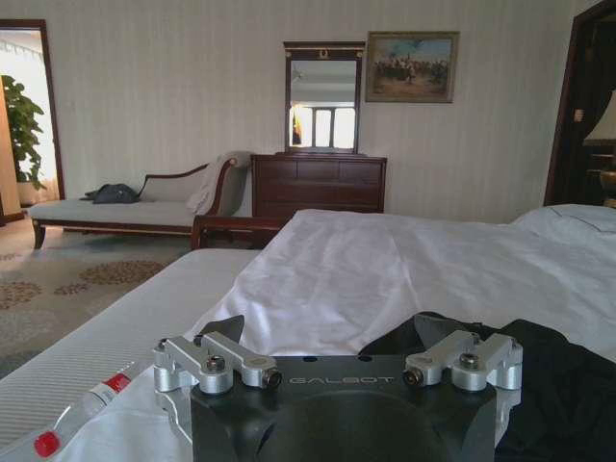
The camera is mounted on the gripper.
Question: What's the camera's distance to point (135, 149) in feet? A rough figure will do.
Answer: around 12 feet

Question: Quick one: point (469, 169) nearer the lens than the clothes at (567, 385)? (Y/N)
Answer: N

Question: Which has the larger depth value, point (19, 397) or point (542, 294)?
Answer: point (542, 294)

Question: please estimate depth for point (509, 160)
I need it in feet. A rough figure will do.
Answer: around 11 feet

